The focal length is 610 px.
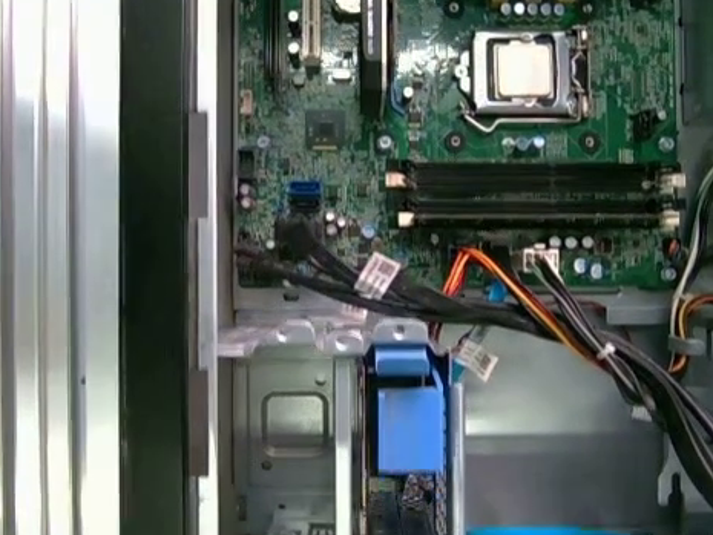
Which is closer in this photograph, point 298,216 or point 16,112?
point 298,216

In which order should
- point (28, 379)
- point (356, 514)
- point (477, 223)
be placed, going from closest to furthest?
point (356, 514), point (477, 223), point (28, 379)

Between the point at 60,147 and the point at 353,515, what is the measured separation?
0.901 ft

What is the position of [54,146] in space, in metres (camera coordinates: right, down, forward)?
(-0.174, -0.070, 0.349)

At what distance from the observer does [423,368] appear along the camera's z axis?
18.7cm

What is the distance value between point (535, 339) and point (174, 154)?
24.4cm

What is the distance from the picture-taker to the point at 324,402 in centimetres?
34.2

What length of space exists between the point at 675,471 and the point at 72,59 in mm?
391

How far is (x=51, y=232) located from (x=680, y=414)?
1.101 feet

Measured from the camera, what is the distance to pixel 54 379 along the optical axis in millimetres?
345

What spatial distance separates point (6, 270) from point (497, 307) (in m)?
0.27

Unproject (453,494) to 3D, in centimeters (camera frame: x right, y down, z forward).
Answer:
(3.2, 7.5, 19.9)

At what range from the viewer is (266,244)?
1.077ft

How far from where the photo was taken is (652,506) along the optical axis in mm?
345

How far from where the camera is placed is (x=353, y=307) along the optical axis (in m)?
0.28

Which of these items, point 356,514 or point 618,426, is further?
point 618,426

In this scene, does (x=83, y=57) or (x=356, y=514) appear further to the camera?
(x=83, y=57)

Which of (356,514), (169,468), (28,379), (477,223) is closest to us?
(169,468)

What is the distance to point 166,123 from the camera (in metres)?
0.17

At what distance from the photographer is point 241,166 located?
1.063 feet

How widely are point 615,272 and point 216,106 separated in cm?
24.3

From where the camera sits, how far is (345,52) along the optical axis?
0.33 m

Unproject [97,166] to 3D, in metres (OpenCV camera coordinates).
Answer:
(-0.149, -0.058, 0.350)
